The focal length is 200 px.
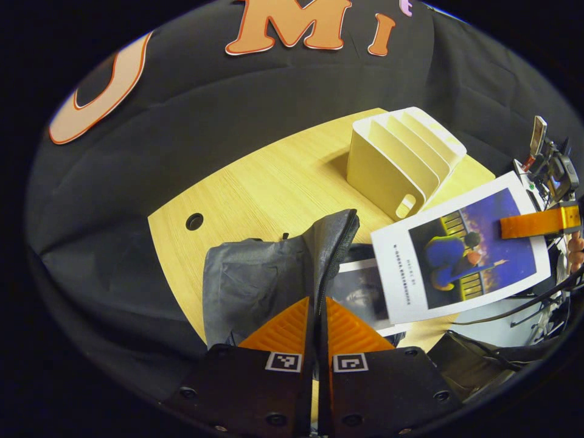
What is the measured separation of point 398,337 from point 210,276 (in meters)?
0.387

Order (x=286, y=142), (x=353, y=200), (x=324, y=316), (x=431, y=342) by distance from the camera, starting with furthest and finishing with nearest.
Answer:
(x=286, y=142)
(x=353, y=200)
(x=431, y=342)
(x=324, y=316)

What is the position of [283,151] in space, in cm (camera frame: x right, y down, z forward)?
(-3.2, -25.8, 61.9)

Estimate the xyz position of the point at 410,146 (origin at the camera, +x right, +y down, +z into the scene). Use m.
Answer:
(0.332, -0.239, 0.445)

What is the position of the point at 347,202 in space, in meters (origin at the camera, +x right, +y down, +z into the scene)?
(0.141, -0.050, 0.485)

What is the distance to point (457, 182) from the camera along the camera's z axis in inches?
19.88

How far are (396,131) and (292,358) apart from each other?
0.610 meters

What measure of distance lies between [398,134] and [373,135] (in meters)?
0.104

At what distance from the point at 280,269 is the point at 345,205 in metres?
0.246

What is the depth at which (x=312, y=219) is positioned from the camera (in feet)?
1.513

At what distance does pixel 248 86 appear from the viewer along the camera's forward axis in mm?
375

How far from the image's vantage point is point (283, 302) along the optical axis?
1.052 ft

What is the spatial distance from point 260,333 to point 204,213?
47.0 centimetres

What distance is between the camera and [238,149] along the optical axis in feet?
1.850

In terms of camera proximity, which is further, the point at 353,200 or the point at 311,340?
the point at 353,200

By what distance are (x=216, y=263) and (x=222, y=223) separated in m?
0.142

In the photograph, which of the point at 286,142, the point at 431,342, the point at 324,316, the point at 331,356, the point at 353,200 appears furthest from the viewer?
the point at 286,142

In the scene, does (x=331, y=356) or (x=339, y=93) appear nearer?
(x=331, y=356)

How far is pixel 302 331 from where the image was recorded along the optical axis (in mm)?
92

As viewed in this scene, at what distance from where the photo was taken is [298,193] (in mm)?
512

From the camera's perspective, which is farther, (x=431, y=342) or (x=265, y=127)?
(x=265, y=127)

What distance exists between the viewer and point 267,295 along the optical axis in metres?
0.329

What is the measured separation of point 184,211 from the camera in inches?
19.85
